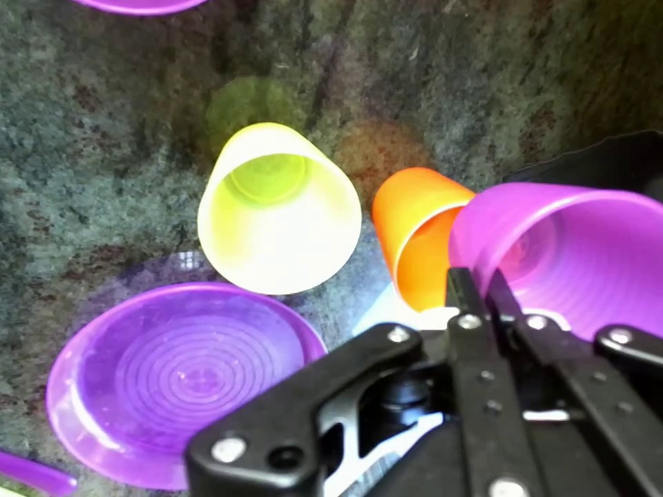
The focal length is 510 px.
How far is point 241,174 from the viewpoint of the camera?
0.315 m

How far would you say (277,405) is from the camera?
9.7cm

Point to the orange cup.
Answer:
[420, 224]

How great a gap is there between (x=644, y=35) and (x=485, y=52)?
4.61 inches

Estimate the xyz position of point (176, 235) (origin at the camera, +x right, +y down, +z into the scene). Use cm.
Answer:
(-9.6, -0.8, 32.7)

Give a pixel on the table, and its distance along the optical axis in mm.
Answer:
(99, 193), 306 mm

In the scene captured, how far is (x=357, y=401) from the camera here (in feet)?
0.338

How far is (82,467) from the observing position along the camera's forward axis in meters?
0.401

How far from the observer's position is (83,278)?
32.9 cm

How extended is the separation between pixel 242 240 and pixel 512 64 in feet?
0.664

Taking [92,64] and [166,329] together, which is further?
[166,329]

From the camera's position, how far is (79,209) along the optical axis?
30.8cm

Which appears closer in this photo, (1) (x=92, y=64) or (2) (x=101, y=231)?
(1) (x=92, y=64)

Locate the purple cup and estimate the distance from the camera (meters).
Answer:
(586, 255), 0.196 meters

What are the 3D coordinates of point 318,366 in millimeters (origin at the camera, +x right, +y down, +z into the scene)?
(-3, 25, 109)

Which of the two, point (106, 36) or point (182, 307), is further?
point (182, 307)

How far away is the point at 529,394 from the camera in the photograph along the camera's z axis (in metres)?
0.115

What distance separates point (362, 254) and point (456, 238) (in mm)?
170

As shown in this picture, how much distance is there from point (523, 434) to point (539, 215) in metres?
0.086

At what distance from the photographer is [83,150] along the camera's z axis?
29.3cm
